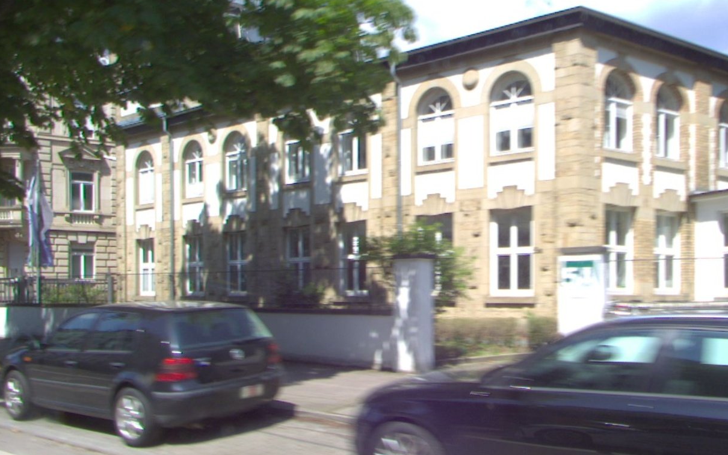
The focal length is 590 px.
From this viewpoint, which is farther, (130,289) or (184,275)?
(130,289)

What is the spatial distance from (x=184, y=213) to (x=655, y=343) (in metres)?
22.8

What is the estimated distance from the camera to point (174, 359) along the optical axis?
20.3 feet

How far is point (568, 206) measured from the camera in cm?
1437

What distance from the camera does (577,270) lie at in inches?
317

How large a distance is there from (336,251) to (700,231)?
11019 millimetres

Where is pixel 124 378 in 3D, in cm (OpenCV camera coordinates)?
(-248, 152, 642)

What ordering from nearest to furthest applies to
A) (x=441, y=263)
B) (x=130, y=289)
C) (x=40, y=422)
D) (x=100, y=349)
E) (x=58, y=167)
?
(x=100, y=349) → (x=40, y=422) → (x=441, y=263) → (x=130, y=289) → (x=58, y=167)

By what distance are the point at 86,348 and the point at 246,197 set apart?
1541 cm

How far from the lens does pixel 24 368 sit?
7.71 m

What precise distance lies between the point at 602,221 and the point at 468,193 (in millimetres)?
3723

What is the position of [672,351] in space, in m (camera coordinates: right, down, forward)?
(1.80, 0.69, 3.22)

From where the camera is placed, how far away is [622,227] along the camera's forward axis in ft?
51.3

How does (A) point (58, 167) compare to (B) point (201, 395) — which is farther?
(A) point (58, 167)

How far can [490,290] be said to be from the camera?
15738 mm

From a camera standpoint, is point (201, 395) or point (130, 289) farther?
point (130, 289)

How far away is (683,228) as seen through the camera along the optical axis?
15965 mm

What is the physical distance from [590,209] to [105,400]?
11676mm

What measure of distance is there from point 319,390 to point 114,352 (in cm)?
296

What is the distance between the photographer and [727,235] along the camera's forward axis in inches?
653

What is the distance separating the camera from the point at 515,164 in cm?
1560

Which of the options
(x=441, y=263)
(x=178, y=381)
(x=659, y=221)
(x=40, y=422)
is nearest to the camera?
(x=178, y=381)

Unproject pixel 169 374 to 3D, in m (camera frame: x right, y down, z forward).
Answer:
(-1.96, 1.45, 6.21)
